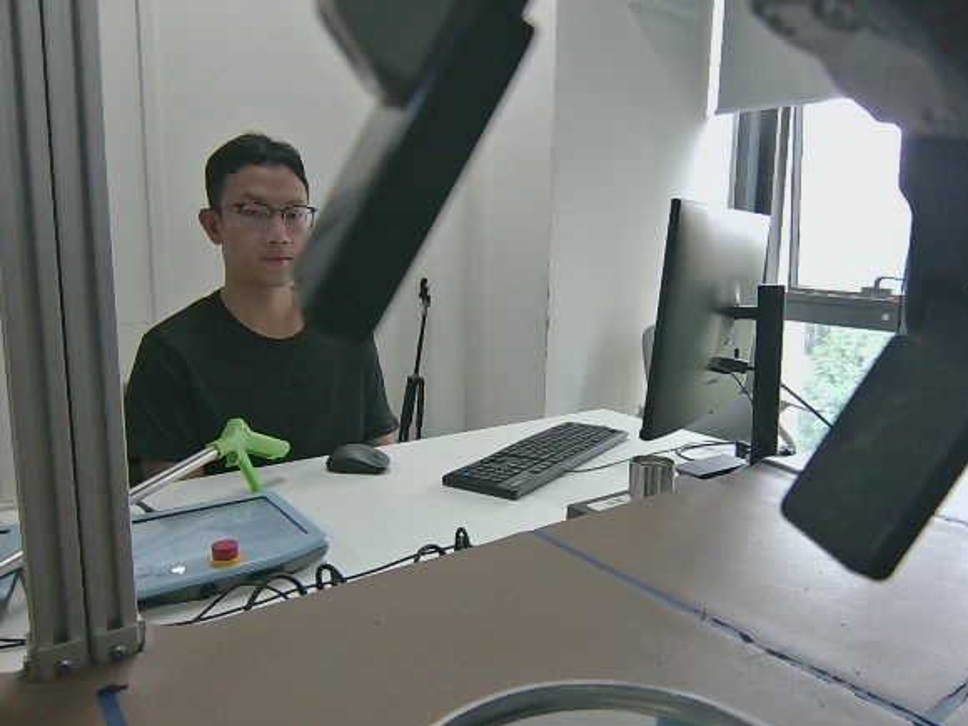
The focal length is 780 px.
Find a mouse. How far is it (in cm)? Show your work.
Location: (354, 458)
Opposite edges: (327, 458), (388, 458)
Size in pixels = 388 − 327 = 61 px
Physical size ≈ 9.9 cm
Depth = focal length × physical size / size in pixels = 780 × 9.9 / 61 = 126.6 cm
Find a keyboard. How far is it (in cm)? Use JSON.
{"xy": [518, 469], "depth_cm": 128.6}
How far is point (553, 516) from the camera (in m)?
1.120
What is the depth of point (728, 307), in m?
1.224
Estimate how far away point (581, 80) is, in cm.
239.7
